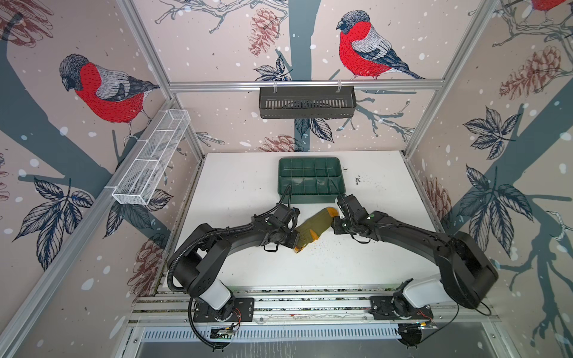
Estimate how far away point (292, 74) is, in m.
0.94
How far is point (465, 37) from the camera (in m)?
0.81
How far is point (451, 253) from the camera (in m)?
0.44
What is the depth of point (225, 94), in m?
1.00
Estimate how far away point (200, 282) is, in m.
0.44
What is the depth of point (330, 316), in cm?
73.2
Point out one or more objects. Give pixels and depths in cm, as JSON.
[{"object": "white wire mesh shelf", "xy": [148, 156], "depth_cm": 78.7}, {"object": "aluminium top crossbar", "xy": [174, 86], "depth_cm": 93.8}, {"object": "black hanging wire basket", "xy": [276, 102], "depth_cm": 95.2}]
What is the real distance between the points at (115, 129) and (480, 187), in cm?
124.9
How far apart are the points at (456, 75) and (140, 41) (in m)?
1.24
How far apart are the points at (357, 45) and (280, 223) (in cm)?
74.5
